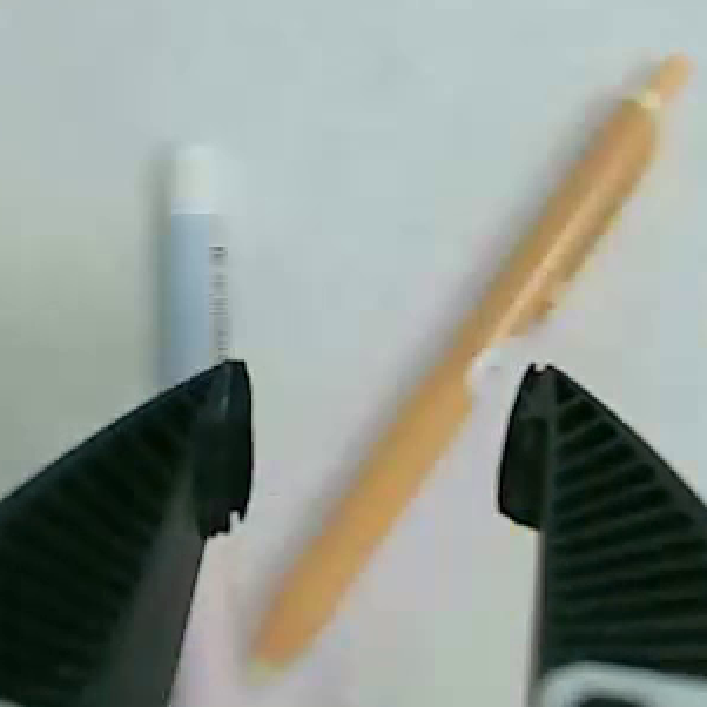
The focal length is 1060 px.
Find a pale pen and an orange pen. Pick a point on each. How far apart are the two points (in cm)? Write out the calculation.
Pale pen: at (196, 261), depth ≈ 21.0 cm
Orange pen: at (520, 292), depth ≈ 20.4 cm
Difference across the image ≈ 6.3 cm
Depth difference = 21.0 - 20.4 = 0.6 cm
Distance = sqrt(difference across the image^2 + depth difference^2) = sqrt(6.3^2 + 0.6^2) = 6.3 cm
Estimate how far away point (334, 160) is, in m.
0.214
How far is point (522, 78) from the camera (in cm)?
21.4
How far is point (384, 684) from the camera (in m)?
0.206
